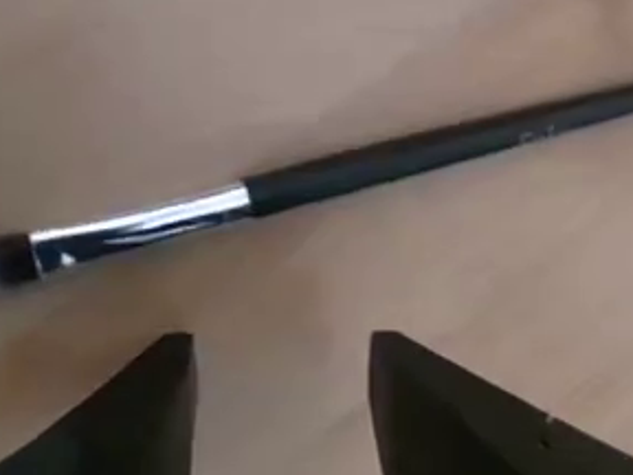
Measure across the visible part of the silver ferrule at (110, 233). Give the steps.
True size ≈ 3.3 cm
Edge pixels: (33, 256), (246, 195)
Apparent size = √((246 - 33)² + (256 - 195)²) = 222 px
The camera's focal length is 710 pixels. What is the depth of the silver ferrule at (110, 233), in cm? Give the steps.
Distance = focal length × true size / apparent size = 710 × 3.3 / 222 = 10.6 cm
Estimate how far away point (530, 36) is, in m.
0.12
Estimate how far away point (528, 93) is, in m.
0.12
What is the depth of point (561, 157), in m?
0.13
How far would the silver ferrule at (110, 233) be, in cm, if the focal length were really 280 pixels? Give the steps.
Distance = focal length × true size / apparent size = 280 × 3.3 / 222 = 4.2 cm
